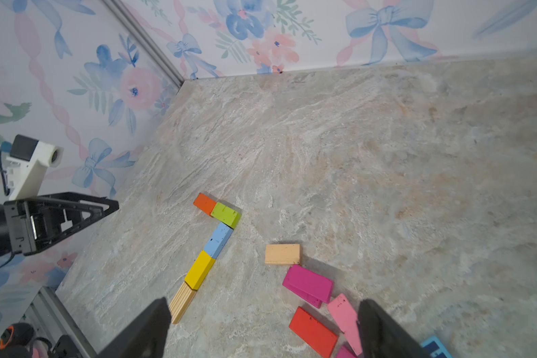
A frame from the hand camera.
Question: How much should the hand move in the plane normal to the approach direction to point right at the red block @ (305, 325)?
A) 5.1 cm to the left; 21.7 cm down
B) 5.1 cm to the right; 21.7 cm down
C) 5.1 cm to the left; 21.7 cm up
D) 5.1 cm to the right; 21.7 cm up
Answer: B

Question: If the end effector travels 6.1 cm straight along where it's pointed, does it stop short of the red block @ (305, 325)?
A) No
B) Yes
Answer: B

